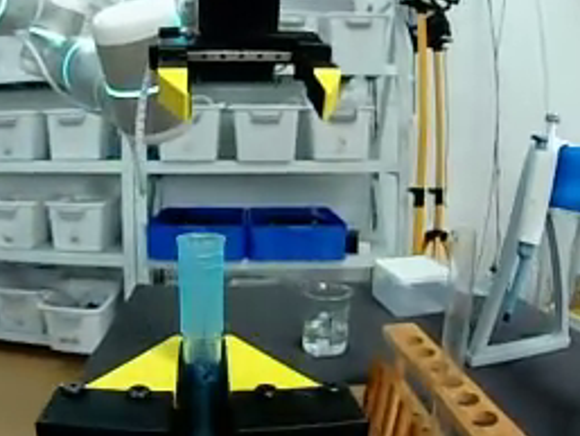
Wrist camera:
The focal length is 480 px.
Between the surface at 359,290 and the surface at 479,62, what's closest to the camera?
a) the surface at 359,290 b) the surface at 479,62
a) the surface at 359,290
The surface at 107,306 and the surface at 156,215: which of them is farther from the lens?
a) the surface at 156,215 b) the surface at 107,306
a) the surface at 156,215
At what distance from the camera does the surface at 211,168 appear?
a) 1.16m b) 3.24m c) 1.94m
c) 1.94m
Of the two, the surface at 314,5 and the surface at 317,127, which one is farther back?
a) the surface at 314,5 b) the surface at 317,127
a) the surface at 314,5
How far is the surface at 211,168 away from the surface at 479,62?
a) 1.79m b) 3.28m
a) 1.79m
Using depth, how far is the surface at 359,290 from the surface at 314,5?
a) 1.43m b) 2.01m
b) 2.01m
